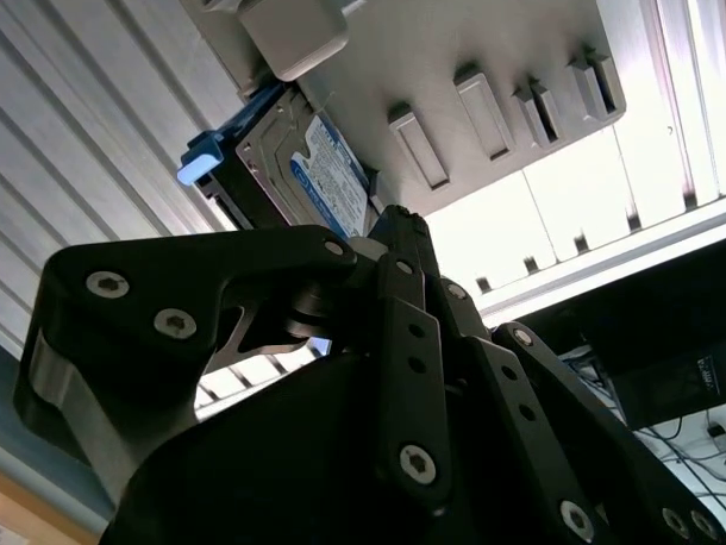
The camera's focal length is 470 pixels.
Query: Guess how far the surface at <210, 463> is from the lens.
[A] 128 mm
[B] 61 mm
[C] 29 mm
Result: B
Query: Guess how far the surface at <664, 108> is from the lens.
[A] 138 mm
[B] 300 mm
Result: B
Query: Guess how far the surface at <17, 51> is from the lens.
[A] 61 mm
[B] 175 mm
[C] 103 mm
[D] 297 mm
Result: D
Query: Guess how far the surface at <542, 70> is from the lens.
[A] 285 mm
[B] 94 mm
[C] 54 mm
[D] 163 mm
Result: A
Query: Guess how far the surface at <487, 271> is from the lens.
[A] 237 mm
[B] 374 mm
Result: B
